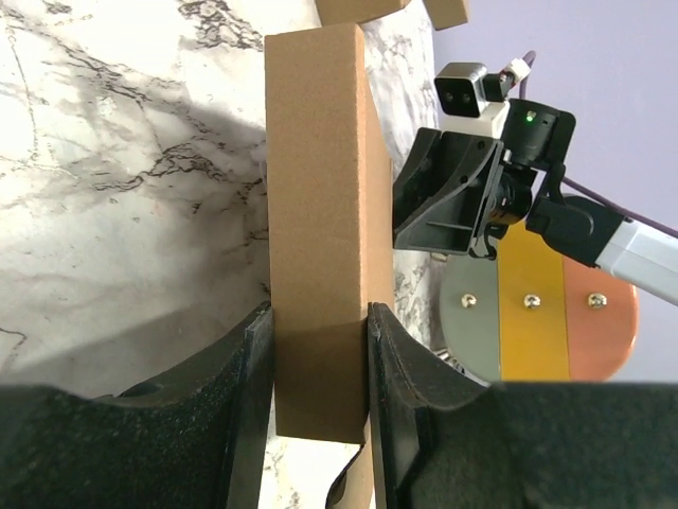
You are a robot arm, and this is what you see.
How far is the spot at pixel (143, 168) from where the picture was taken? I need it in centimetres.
15.6 cm
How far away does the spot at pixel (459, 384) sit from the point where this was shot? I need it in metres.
0.076 m
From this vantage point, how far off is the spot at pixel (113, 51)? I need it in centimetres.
14.6 cm
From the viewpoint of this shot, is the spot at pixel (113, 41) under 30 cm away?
yes
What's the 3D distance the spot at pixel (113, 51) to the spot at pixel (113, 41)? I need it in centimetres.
0.3 cm
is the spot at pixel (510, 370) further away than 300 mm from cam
yes
